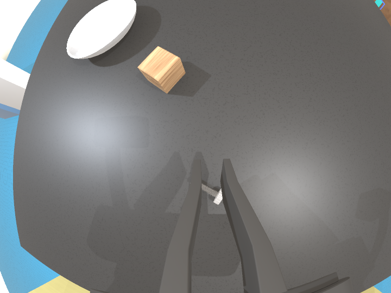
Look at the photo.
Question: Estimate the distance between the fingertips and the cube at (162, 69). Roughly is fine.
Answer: 0.10 metres.

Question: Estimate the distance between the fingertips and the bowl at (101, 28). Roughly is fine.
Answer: 0.27 metres.

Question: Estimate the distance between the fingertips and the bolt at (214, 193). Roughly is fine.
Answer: 0.04 metres.

